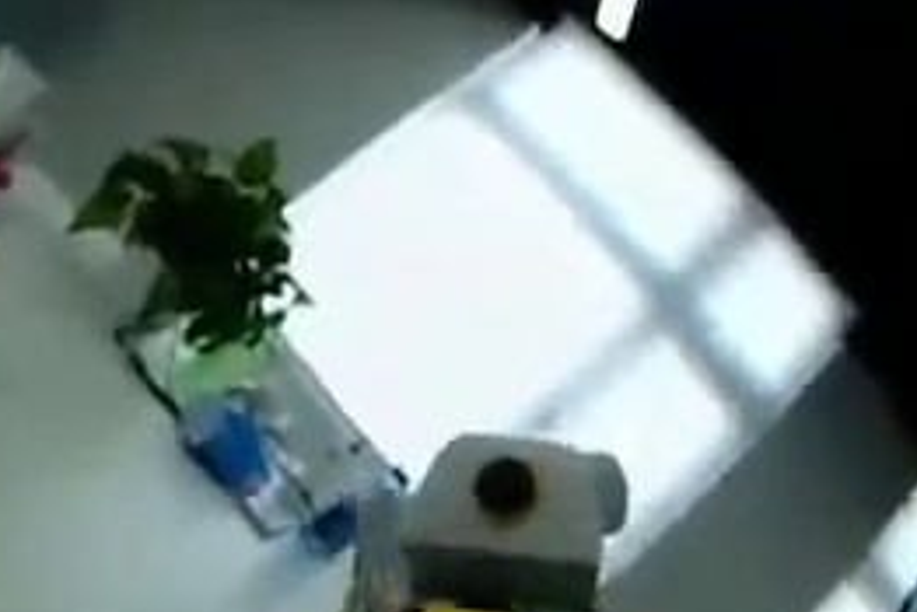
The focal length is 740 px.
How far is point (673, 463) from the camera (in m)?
2.410
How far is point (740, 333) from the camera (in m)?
2.460
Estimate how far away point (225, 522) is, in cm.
89.5
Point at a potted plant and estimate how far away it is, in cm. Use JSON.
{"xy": [208, 211], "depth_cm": 112.2}
